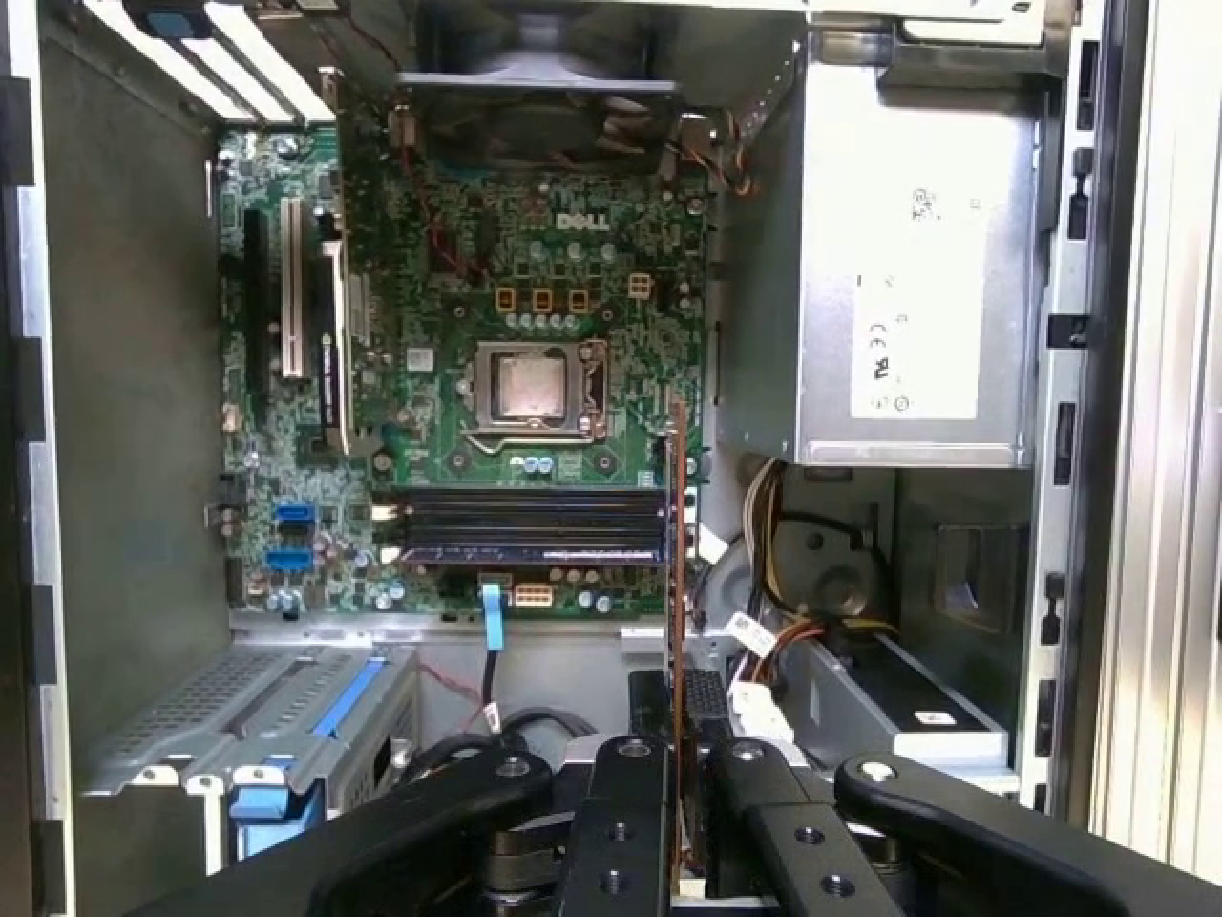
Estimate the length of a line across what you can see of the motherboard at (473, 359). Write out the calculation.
Actual size ≈ 24.4 cm
Edge pixels: (222, 354), (703, 365)
Apparent size = √((703 - 222)² + (365 - 354)²) = 481 px
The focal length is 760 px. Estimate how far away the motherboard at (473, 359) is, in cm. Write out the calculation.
Distance from the camera = focal length × actual size / apparent size = 760 × 24.4 / 481 = 38.6 cm
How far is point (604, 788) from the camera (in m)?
0.10
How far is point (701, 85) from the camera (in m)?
0.29
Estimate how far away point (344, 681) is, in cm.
35.4
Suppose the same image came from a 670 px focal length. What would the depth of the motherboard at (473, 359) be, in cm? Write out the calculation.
Distance from the camera = focal length × actual size / apparent size = 670 × 24.4 / 481 = 34.0 cm
